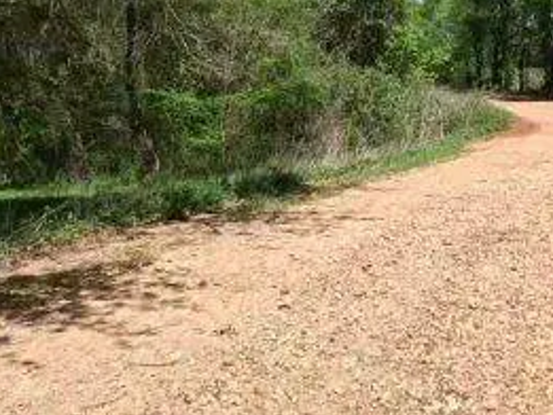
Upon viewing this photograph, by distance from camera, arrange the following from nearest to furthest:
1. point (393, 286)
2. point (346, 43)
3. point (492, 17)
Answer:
point (393, 286) → point (346, 43) → point (492, 17)

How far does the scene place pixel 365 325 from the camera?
16.2 feet

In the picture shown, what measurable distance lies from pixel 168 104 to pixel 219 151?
1.37m

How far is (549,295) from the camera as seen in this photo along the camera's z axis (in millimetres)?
5426

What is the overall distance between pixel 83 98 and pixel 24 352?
25.0ft

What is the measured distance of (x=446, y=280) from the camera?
19.3 ft

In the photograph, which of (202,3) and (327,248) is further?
(202,3)

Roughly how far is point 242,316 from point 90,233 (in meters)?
3.62

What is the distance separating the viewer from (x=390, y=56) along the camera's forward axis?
888 inches

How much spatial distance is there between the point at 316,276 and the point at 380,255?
0.86 metres

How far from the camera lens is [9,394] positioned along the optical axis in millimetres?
3970

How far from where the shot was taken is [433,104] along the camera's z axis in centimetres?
1888

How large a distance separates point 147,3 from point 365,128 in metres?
5.48

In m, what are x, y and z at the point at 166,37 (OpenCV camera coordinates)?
(-2.14, -3.25, 14.44)

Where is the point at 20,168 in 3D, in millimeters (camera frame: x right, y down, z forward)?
(-5913, -910, 16711)

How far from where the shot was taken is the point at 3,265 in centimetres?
701

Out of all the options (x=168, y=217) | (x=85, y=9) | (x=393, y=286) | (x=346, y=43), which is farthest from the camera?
(x=346, y=43)

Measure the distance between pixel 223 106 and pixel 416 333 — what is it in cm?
1049

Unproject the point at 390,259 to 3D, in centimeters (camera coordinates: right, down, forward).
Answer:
(99, 47, 666)

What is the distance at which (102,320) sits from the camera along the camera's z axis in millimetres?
5282

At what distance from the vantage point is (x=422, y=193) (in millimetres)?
10380

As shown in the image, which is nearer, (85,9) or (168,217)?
(168,217)

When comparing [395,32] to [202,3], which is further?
[395,32]
